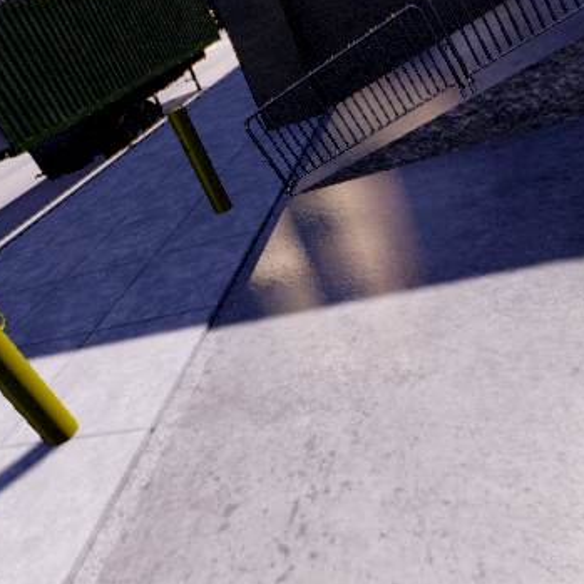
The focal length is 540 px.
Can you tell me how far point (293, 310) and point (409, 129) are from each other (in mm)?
2458

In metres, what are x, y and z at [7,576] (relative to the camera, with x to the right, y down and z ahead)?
(-1.38, 1.38, 2.75)

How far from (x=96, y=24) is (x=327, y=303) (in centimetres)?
1187

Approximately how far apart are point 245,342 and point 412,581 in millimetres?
2061

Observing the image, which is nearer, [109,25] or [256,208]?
[256,208]

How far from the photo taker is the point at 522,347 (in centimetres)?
268

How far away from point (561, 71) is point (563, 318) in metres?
2.88

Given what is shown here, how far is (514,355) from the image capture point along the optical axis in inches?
105

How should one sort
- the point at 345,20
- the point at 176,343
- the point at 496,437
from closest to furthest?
the point at 496,437 < the point at 176,343 < the point at 345,20

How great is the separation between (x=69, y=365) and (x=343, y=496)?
9.30ft

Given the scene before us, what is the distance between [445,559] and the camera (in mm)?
1980

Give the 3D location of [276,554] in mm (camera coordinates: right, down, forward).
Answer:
(-56, 1098, 2287)

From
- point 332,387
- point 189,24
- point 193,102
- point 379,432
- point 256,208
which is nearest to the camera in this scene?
point 379,432

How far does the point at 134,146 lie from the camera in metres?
12.1

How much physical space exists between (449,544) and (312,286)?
2271 millimetres

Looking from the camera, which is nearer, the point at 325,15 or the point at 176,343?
the point at 176,343

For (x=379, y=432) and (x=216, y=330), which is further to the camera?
(x=216, y=330)

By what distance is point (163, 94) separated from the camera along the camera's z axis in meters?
22.2

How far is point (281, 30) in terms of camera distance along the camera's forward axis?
301 inches

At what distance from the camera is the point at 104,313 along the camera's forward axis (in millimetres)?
4980

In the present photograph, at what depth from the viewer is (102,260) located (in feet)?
20.6

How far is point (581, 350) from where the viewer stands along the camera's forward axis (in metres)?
2.51

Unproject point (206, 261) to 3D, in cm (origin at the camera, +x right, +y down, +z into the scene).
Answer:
(-79, -29, 508)
